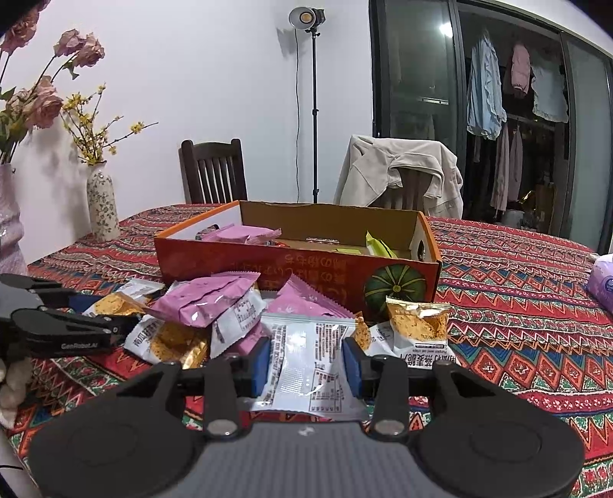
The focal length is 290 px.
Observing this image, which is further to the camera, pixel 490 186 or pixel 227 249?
pixel 490 186

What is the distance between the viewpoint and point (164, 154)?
0.838 meters

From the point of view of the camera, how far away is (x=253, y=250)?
277mm

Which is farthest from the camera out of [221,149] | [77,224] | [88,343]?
[221,149]

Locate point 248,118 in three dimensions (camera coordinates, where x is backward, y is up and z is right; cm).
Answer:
(-128.8, 81.9, -30.7)

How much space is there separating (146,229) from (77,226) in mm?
218

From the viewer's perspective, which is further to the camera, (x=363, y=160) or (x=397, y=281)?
(x=363, y=160)

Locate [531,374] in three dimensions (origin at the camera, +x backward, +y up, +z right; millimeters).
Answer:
(-184, -87, 200)

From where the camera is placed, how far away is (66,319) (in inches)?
6.12

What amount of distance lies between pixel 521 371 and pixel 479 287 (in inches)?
6.57

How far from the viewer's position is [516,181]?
238.9 centimetres

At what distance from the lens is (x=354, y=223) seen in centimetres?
46.2

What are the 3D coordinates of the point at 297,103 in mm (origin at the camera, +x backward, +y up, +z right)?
(-1659, 1164, -64)

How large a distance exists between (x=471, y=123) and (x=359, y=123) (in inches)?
46.70

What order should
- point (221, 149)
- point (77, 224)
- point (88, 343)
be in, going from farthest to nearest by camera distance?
point (221, 149) > point (77, 224) > point (88, 343)

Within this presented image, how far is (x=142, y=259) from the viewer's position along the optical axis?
0.434 metres

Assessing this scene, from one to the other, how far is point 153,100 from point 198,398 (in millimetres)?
970

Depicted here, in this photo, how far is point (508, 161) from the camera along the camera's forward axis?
2317mm

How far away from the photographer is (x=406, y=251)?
45.1 cm

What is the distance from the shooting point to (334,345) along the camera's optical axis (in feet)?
0.425

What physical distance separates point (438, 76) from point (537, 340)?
2146 mm

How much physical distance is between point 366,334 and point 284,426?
0.168 meters

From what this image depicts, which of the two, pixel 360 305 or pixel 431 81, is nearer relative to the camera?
pixel 360 305
